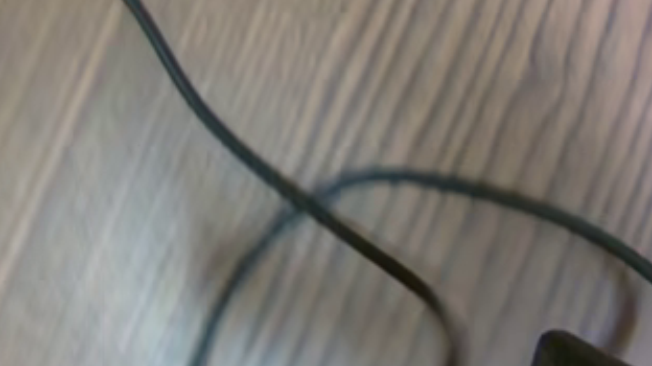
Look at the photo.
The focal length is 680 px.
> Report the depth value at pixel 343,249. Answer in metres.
I'd say 0.242 m.
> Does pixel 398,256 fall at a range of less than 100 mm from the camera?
No
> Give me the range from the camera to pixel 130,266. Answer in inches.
Pixel 130,266 sits about 9.6 in away.
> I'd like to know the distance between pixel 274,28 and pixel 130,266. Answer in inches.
About 4.0 in, straight-line.
